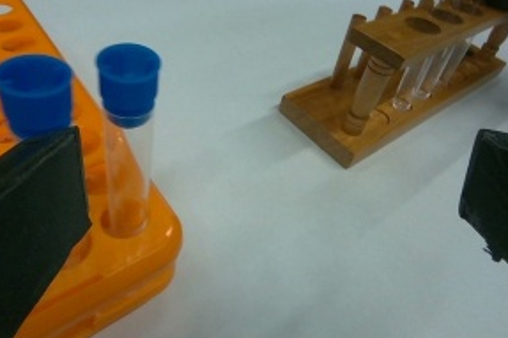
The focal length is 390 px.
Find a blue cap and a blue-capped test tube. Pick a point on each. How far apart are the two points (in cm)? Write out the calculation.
Blue cap: pixel (32, 78), depth ≈ 8.8 cm
Blue-capped test tube: pixel (128, 62), depth ≈ 10.2 cm
Gap in the image plane ≈ 1.9 cm
Depth gap = 10.2 - 8.8 = 1.4 cm
Straight-line distance = sqrt(gap in the image plane^2 + depth gap^2) = sqrt(1.9^2 + 1.4^2) = 2.4 cm
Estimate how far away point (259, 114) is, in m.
0.278
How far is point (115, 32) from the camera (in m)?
0.329
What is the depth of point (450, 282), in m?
0.200
